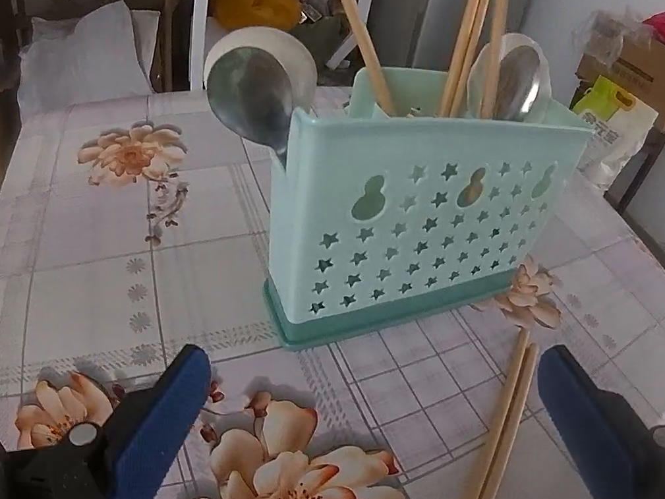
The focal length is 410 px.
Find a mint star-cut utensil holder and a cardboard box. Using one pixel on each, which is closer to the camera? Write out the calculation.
Mint star-cut utensil holder: at (396, 220), depth: about 19.5 cm
Cardboard box: at (652, 71), depth: about 102.4 cm
Compare the depths: 19.5 < 102.4
Closer: mint star-cut utensil holder
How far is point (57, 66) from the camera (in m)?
0.930
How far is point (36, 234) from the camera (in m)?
0.240
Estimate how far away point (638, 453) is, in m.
0.059
